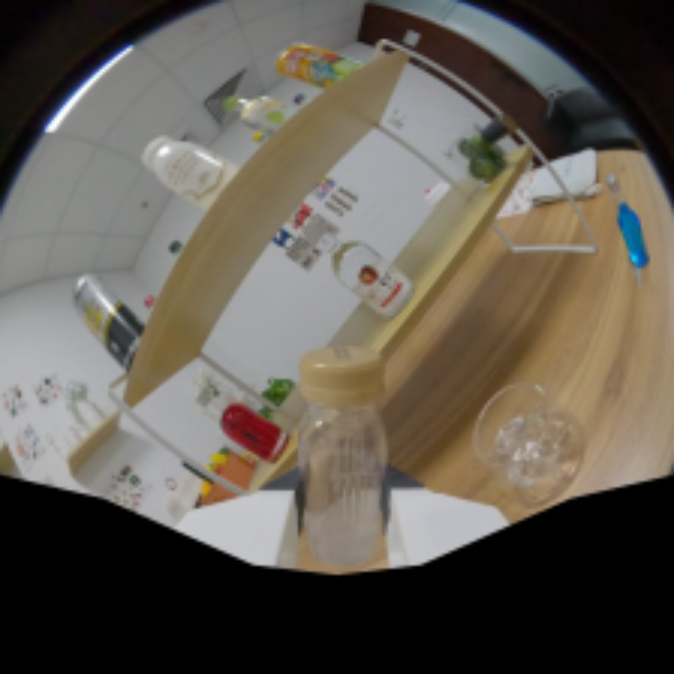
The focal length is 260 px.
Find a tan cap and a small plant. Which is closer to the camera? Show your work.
Tan cap: at (344, 377), depth ≈ 8.3 cm
Small plant: at (485, 151), depth ≈ 16.9 cm
Depths: 8.3 < 16.9
Answer: tan cap
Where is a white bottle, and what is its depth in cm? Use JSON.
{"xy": [188, 166], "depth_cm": 16.4}
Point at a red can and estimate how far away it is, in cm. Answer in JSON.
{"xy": [254, 428], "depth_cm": 23.1}
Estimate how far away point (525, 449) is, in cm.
13.9
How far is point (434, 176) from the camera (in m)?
1.803
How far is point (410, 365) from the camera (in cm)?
48.2
